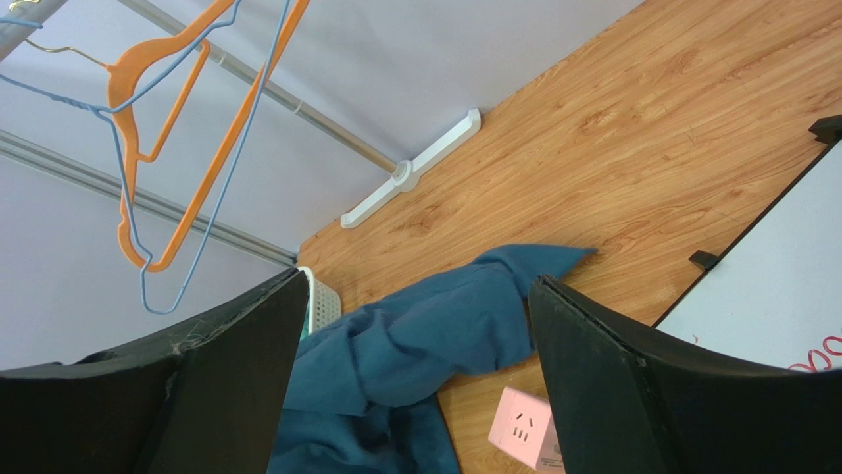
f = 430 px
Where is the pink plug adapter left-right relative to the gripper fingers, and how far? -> Right: 102 mm.
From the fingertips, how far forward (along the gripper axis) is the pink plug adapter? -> 27 mm.
